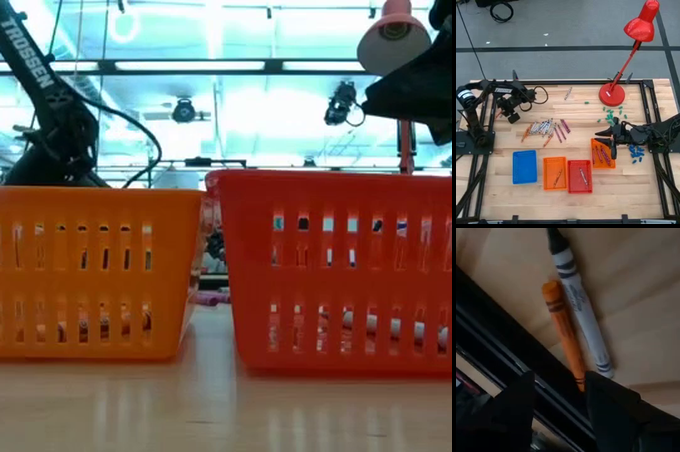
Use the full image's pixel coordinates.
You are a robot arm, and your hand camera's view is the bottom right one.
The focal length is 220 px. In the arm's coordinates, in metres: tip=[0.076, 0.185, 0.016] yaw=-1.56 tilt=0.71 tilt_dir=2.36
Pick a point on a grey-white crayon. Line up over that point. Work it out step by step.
Grey-white crayon: pixel (578, 306)
Where the gripper would land: (585, 348)
Offset right in the image ≈ -0.007 m
Offset up in the image ≈ 0.028 m
Image right, in the arm's axes = (cos(yaw), sin(yaw)) = (cos(-1.56), sin(-1.56)) = (0.011, -1.000)
Image up, in the arm's axes = (-sin(yaw), cos(yaw)) = (1.000, 0.011)
Move = offset right · image right + offset up · image up = -0.007 · (0.011, -1.000) + 0.028 · (1.000, 0.011) = (0.028, 0.007) m
Goal = tip + move = (0.076, 0.185) + (0.028, 0.007) = (0.104, 0.192) m
Distance to move = √(0.028² + 0.007²) = 0.029 m
Lined up before moving (within 0.02 m)? 0.029 ≥ 0.02, so no
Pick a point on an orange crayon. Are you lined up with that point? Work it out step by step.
Orange crayon: pixel (562, 331)
Where the gripper would land: (585, 348)
Offset right in the image ≈ -0.014 m
Offset up in the image ≈ 0.009 m
Image right, in the arm's axes = (cos(yaw), sin(yaw)) = (cos(-1.56), sin(-1.56)) = (0.011, -1.000)
Image up, in the arm's axes = (-sin(yaw), cos(yaw)) = (1.000, 0.011)
Move = offset right · image right + offset up · image up = -0.014 · (0.011, -1.000) + 0.009 · (1.000, 0.011) = (0.009, 0.014) m
Goal = tip + move = (0.076, 0.185) + (0.009, 0.014) = (0.085, 0.199) m
Distance to move = √(0.009² + 0.014²) = 0.017 m
Lined up (within 0.02 m)? 0.017 < 0.02, so yes
